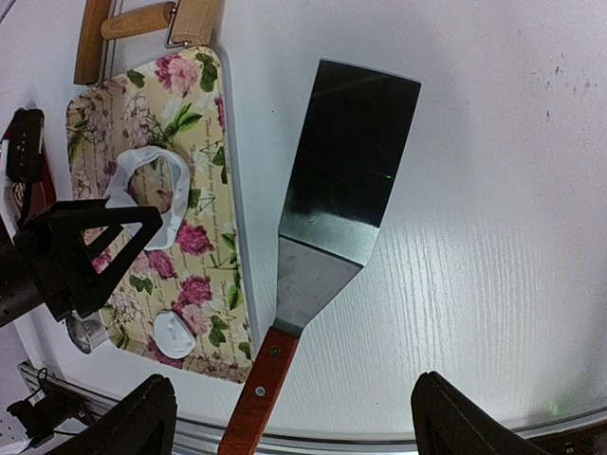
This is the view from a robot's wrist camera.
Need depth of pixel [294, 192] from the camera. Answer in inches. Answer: I'd say 9.2 in.
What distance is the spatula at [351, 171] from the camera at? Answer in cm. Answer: That's 21.7 cm.
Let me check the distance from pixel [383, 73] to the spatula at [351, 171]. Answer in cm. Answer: The distance is about 7.0 cm.
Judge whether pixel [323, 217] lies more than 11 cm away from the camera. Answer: Yes.
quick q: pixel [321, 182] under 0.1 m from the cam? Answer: No.
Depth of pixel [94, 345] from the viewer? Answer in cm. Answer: Close to 34.1 cm.
